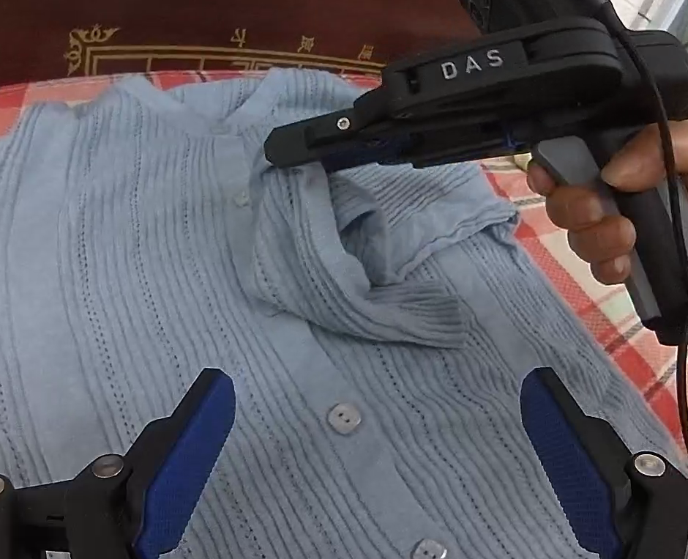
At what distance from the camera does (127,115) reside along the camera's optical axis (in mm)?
258

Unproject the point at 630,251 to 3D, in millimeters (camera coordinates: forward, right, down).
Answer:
(151, 112, -9)

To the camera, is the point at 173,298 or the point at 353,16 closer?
the point at 173,298

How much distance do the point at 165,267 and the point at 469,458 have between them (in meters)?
0.179

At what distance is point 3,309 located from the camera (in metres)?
0.168

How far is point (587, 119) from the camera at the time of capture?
0.481ft

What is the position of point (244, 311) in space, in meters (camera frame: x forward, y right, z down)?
(0.218, -0.049, 0.016)

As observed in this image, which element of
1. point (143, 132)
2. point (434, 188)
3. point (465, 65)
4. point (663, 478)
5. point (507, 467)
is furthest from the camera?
point (434, 188)

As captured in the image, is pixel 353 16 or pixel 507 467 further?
pixel 353 16

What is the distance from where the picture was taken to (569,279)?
0.346 m

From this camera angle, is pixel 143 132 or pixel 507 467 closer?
pixel 507 467

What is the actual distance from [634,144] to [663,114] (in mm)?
17

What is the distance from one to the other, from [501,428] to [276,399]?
117mm

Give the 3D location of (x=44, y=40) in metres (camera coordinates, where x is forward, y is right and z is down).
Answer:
(0.287, -0.267, -0.199)

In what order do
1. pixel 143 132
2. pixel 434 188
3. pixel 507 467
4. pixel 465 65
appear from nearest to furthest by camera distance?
pixel 465 65
pixel 507 467
pixel 143 132
pixel 434 188

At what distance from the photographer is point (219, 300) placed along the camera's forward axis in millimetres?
218

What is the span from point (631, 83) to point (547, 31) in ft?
0.130

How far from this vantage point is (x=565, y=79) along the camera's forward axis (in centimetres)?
12.2

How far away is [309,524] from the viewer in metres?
0.162

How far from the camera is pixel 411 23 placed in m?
0.447

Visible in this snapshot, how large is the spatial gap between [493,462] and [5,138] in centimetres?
32.8

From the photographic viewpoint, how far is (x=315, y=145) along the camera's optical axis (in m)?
0.194

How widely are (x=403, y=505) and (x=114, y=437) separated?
123mm
